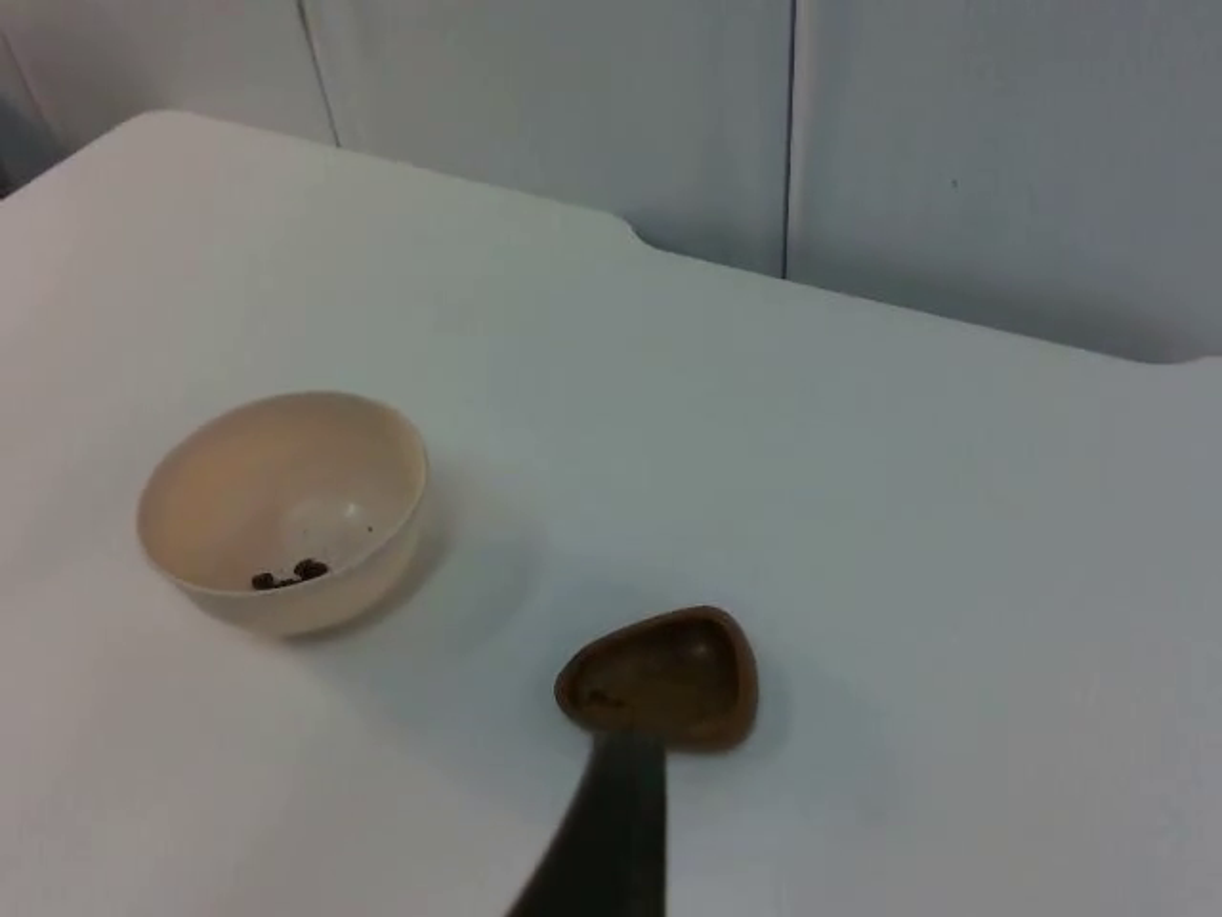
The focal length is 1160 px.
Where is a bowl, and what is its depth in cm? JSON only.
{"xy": [289, 505], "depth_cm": 65.9}
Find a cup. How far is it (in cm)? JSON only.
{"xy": [663, 677], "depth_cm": 55.6}
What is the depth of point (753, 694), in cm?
53.1
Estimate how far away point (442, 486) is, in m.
0.679
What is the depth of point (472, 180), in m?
0.921
